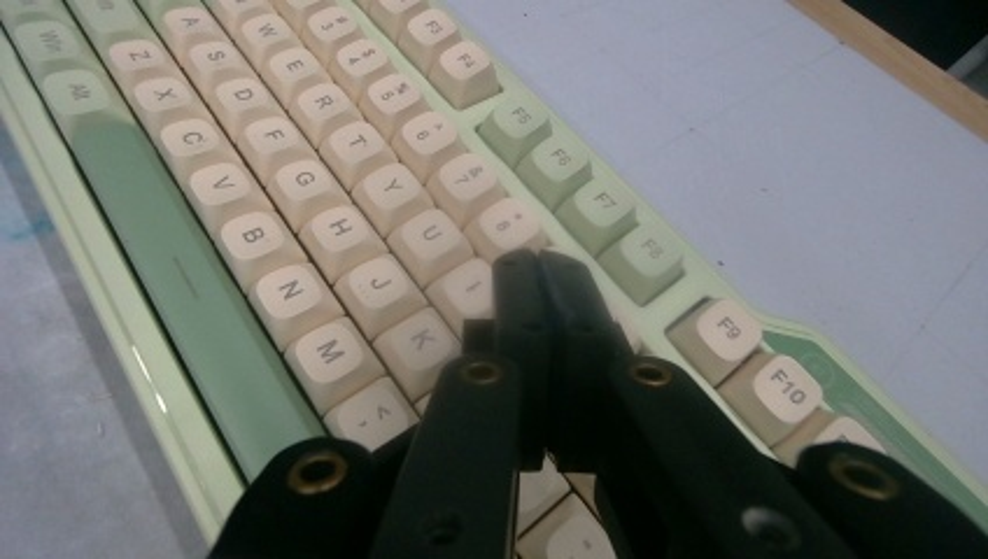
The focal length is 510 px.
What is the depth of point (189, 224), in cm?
12.9
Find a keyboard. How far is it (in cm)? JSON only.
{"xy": [297, 157], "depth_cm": 14.2}
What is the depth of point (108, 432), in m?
0.12
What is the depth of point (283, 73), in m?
0.16
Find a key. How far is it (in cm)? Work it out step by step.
Pixel: (415, 345)
Endpoints: (392, 371), (450, 332)
Size in the image = sqrt((450 - 392)^2 + (371 - 332)^2) = 70 px
Real size ≈ 1.6 cm
Depth = focal length * real size / size in the image = 510 * 1.6 / 70 = 11.7 cm
